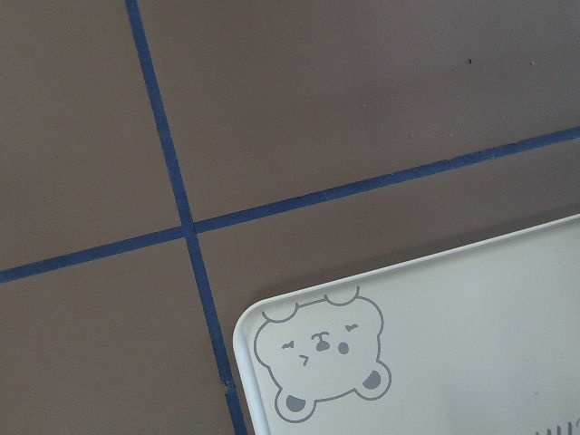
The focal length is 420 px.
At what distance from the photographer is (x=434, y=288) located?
14.54 inches

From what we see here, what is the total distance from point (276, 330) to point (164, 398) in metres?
0.109

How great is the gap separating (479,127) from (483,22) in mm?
96

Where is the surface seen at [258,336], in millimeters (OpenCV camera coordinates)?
(-27, 99, 356)

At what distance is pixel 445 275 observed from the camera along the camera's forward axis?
1.216 ft

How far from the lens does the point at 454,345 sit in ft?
1.213

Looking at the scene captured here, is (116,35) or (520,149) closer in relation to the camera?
(116,35)

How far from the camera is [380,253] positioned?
1.208 ft

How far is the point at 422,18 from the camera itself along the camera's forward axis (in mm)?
375

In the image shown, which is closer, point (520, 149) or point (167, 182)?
point (167, 182)

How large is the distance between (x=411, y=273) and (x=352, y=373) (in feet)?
0.330

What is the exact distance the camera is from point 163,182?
354 mm

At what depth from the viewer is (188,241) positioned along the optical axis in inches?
13.98

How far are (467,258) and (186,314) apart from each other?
0.815ft

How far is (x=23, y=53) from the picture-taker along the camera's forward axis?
1.136 feet

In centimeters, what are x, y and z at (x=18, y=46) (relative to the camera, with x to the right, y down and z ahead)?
(-22.5, -14.3, 34.6)

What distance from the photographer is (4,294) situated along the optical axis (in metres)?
0.342

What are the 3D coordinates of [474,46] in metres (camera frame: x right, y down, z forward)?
(0.166, -0.156, 0.379)

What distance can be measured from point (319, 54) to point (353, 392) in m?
0.294

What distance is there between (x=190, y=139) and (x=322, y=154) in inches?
4.44

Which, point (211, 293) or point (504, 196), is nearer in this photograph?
point (211, 293)
